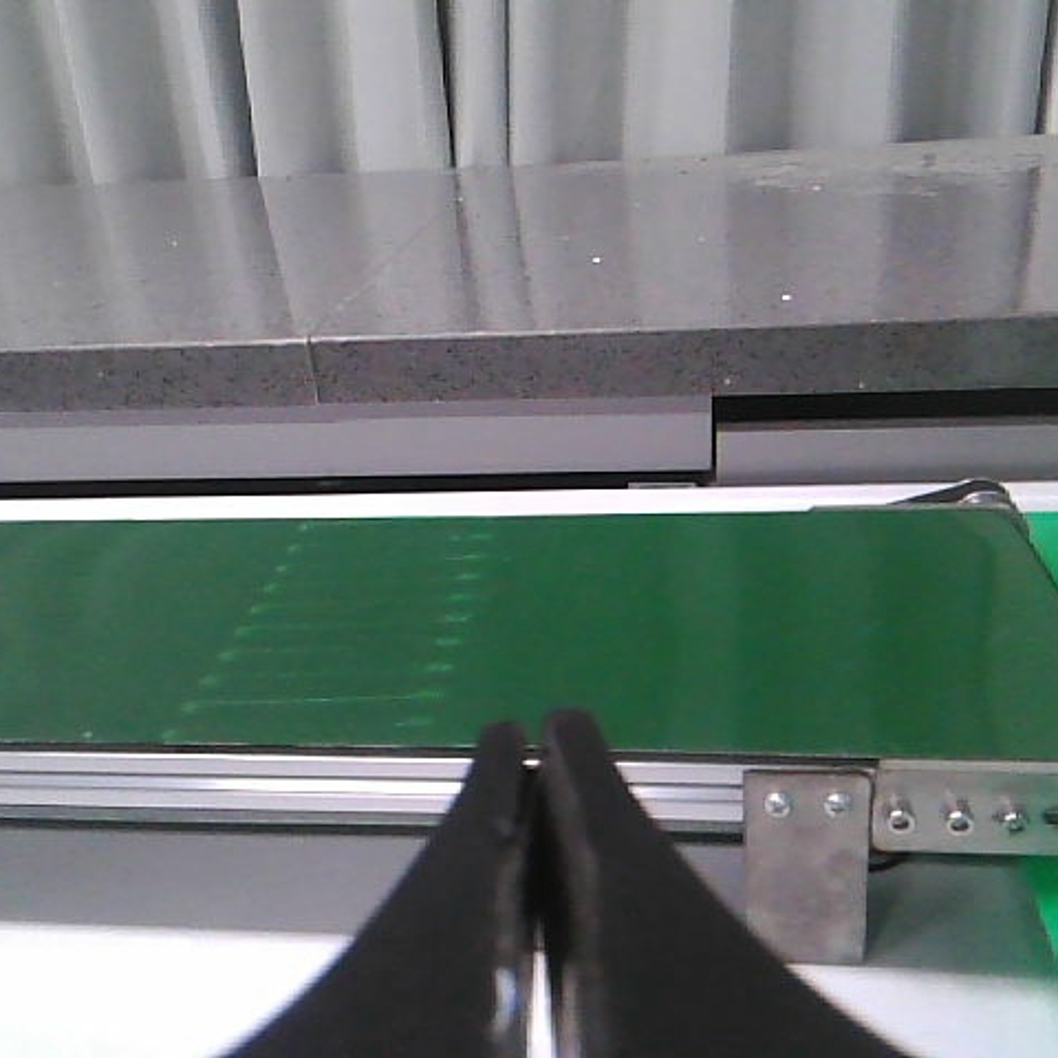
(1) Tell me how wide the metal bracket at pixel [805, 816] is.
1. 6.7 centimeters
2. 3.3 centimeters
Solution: 2. 3.3 centimeters
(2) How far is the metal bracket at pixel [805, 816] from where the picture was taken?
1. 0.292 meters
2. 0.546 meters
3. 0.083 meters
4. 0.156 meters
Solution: 1. 0.292 meters
